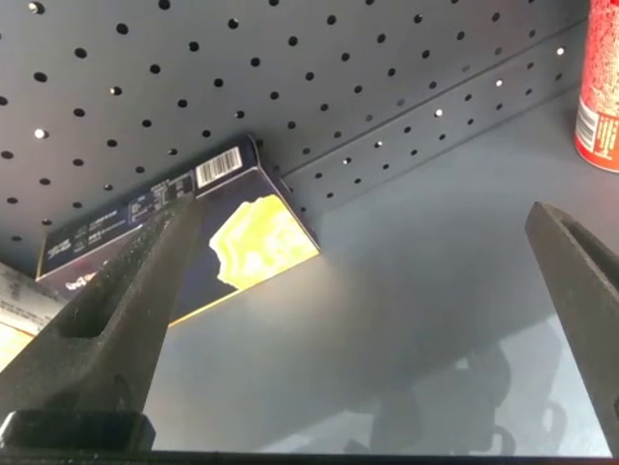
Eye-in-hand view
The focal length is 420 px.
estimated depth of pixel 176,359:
330 mm
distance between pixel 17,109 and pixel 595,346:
276 mm
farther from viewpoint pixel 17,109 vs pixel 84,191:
Pixel 84,191
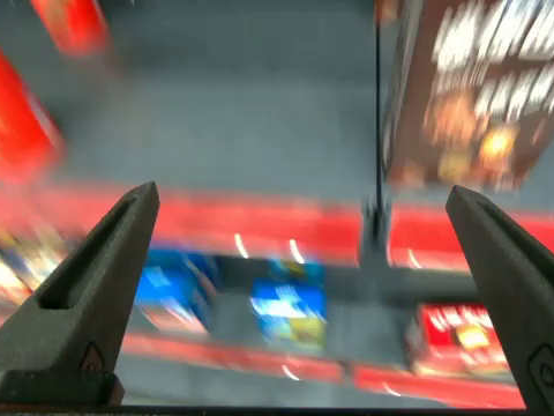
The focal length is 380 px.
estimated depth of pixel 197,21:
442 mm
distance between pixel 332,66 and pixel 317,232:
187 mm
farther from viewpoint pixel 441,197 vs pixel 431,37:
Pixel 441,197
